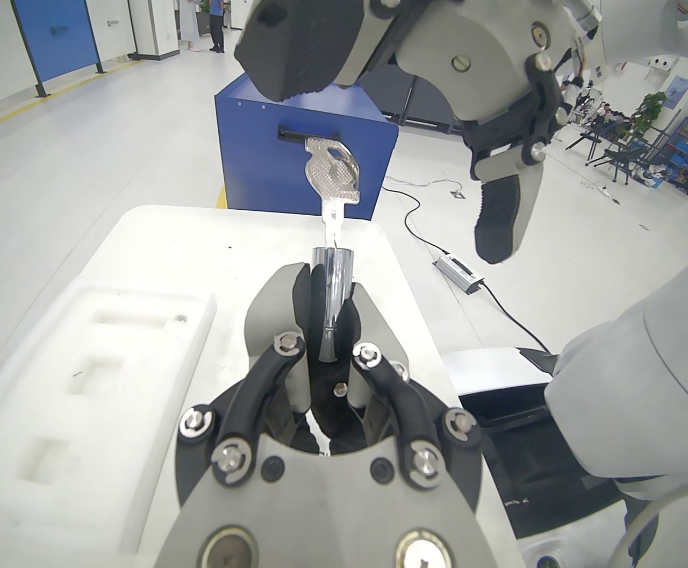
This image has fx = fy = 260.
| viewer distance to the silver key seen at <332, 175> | 11.9 cm |
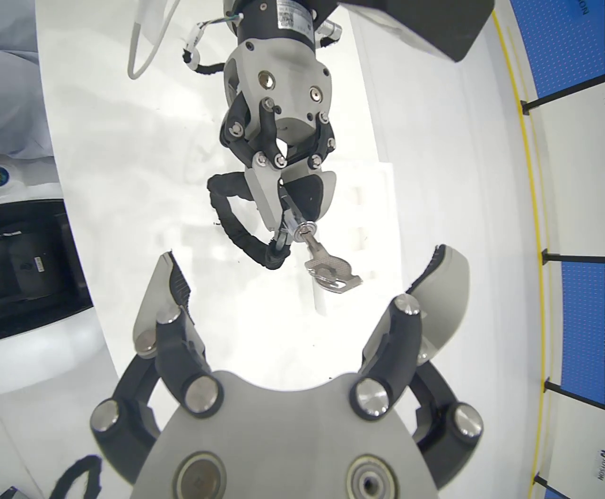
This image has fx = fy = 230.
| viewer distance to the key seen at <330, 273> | 14.9 cm |
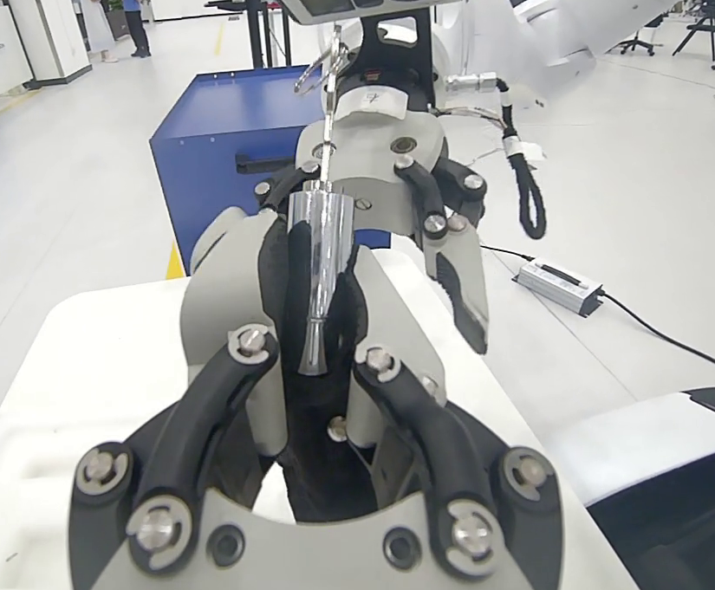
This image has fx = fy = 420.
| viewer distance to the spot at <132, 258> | 182.8 cm |
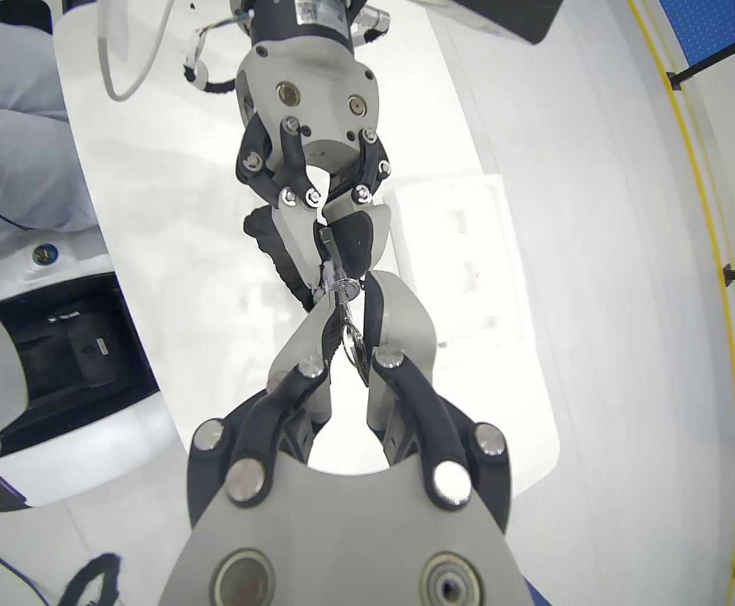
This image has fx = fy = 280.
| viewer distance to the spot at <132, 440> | 55.5 cm |
